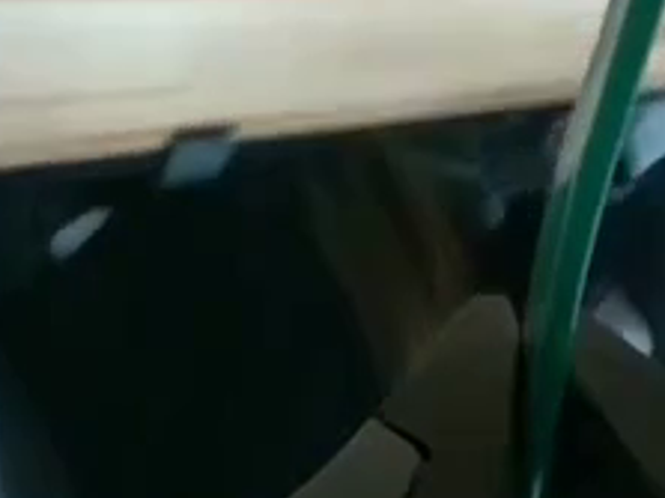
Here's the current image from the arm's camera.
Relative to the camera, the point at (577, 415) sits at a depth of 8.1 centimeters.
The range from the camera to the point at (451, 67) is 40.8 centimeters.
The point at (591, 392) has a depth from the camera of 8.0 centimeters.
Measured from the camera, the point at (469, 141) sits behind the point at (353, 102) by 7.6 centimeters.
